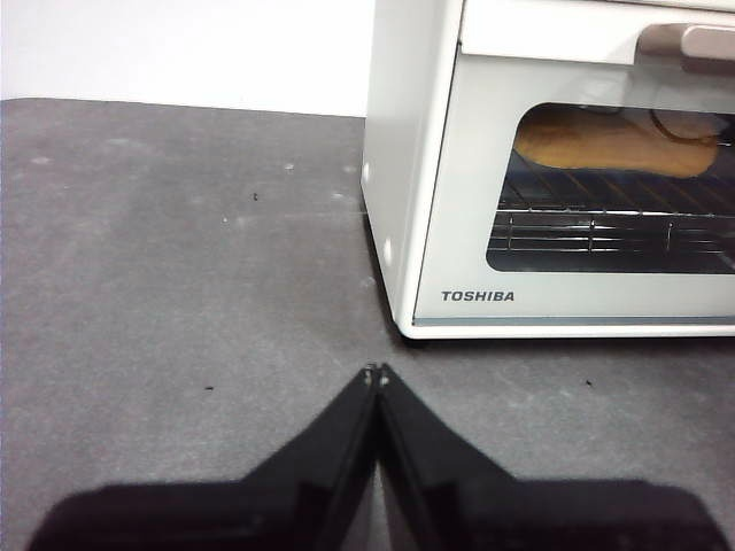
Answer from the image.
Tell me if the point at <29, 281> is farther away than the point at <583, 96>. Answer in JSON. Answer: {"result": true}
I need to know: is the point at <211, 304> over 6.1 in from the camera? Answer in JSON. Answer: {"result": true}
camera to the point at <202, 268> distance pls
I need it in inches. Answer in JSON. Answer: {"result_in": 14.5}
